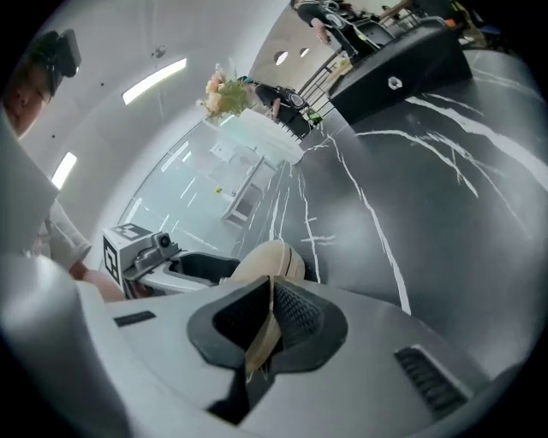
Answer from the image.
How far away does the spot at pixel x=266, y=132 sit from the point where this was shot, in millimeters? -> 309 mm
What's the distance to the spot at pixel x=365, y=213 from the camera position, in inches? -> 4.3 in
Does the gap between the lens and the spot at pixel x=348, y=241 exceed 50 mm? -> yes
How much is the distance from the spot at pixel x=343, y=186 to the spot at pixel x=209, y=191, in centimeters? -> 257.8 cm
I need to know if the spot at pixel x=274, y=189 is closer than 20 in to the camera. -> yes
